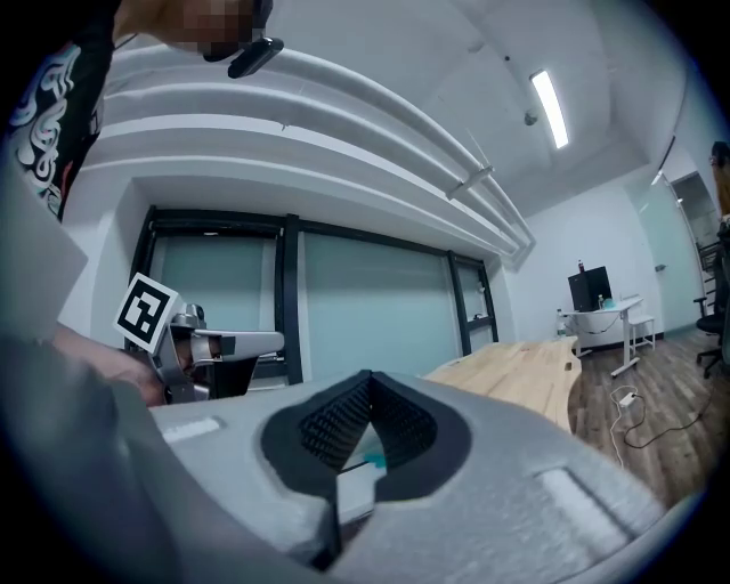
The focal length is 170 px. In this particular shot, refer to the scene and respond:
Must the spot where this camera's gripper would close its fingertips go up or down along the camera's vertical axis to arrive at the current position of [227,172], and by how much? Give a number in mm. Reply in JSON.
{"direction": "up", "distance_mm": 617}

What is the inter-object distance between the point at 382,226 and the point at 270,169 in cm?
85.8

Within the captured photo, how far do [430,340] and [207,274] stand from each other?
1805mm

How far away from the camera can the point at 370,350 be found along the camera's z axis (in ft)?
3.98

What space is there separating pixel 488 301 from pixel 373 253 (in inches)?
79.81

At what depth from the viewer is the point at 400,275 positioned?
154.2 cm

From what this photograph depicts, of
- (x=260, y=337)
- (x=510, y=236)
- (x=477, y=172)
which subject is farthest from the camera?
(x=510, y=236)

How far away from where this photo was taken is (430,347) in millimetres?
1536

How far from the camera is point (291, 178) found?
2.610ft

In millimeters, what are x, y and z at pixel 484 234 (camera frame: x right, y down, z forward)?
(1572, -709, 2037)

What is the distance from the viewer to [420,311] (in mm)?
1565

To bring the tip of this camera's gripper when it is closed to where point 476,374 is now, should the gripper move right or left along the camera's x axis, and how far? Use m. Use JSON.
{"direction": "right", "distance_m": 0.579}

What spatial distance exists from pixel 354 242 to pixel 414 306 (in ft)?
2.55

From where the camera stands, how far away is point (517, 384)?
528 mm

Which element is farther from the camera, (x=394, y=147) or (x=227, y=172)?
(x=394, y=147)

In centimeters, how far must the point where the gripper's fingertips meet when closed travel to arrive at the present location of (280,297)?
93.2

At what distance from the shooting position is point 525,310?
102.07 inches

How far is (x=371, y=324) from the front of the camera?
1.27m

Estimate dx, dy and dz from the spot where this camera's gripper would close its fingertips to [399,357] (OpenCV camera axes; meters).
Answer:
(0.263, 0.522, 1.224)

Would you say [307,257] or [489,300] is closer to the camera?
[307,257]

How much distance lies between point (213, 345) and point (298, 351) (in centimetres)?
81.4

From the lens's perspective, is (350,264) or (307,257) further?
(350,264)

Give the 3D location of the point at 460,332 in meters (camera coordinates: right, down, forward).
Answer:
(1.023, 0.510, 1.758)

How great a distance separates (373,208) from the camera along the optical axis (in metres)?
1.07

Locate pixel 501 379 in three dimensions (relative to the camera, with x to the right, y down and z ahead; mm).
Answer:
(623, 434, 635)

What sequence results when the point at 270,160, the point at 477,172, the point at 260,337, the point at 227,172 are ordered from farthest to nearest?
the point at 477,172 → the point at 270,160 → the point at 227,172 → the point at 260,337

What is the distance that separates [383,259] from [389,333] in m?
0.62
